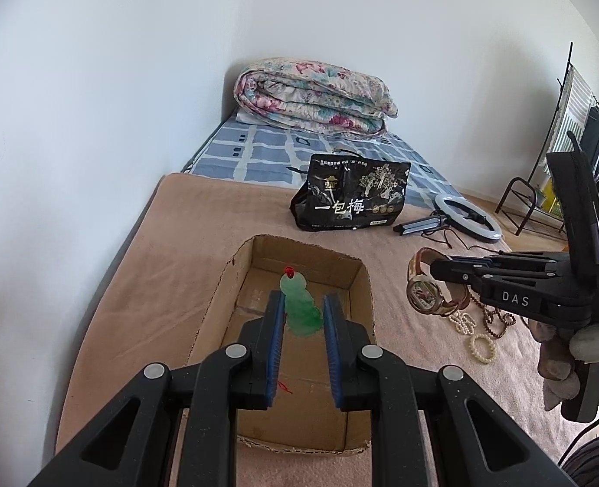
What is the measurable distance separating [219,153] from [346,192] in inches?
18.65

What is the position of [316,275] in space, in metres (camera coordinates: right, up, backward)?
(0.026, -0.048, -0.395)

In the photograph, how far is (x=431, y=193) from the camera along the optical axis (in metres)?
0.850

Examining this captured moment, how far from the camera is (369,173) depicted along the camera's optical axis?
49.2 centimetres

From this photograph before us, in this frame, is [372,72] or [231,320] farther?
[372,72]

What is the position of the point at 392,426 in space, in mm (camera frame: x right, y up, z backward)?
(22, -43, -49)

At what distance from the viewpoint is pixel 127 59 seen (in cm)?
25.5

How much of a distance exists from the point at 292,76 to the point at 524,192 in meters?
2.095

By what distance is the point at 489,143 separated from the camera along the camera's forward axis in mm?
1636

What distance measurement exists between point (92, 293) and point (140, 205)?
20.8 centimetres

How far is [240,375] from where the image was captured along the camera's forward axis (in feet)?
0.236

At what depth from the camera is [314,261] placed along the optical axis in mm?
382

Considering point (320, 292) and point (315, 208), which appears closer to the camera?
point (320, 292)

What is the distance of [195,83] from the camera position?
0.596 meters

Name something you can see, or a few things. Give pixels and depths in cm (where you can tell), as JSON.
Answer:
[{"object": "watch", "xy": [425, 293], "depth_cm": 18.5}, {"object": "open cardboard box", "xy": [307, 399], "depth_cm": 25.4}, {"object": "green jade pendant", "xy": [300, 309], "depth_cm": 12.2}, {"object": "pearl bracelet", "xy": [483, 348]}]

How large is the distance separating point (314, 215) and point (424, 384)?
43.9 centimetres

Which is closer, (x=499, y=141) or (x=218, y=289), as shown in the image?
(x=218, y=289)

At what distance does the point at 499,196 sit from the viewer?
6.333ft
